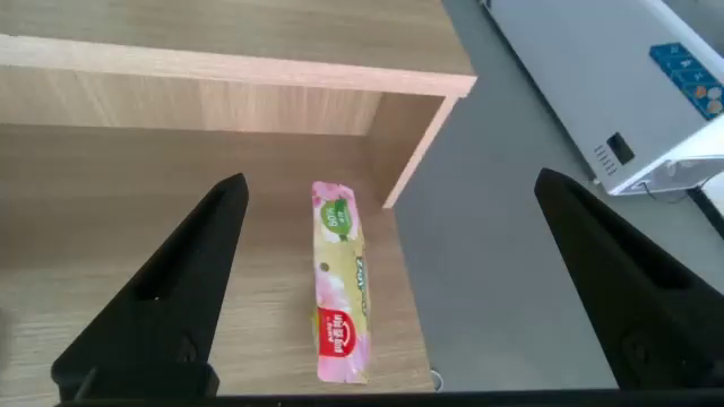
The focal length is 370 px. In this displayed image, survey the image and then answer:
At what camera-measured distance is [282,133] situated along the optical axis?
1.962 feet

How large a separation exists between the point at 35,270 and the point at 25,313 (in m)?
0.047

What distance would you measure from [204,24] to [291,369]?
0.373 meters

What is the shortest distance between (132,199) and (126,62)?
0.773 feet

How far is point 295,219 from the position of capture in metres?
0.527

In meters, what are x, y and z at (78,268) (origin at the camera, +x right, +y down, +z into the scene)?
(-0.323, 0.077, 0.419)

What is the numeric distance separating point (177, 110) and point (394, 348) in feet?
1.437

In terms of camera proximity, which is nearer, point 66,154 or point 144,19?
point 144,19

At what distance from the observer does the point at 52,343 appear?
378 millimetres

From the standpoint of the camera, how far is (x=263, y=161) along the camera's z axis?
0.560m

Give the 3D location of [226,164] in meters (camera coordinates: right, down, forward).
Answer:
(-0.196, -0.054, 0.539)

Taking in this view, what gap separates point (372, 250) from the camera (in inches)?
20.99

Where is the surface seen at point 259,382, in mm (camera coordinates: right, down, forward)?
(-114, 205, 413)

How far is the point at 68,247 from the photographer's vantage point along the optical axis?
427 mm

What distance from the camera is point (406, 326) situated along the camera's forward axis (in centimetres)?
48.8

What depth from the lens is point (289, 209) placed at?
532 millimetres

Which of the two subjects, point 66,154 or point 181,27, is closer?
point 181,27

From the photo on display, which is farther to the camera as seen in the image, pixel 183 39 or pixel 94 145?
pixel 94 145

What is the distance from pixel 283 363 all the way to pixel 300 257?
0.135m

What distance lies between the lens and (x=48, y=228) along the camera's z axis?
0.430 metres

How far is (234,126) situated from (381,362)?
1.317 ft
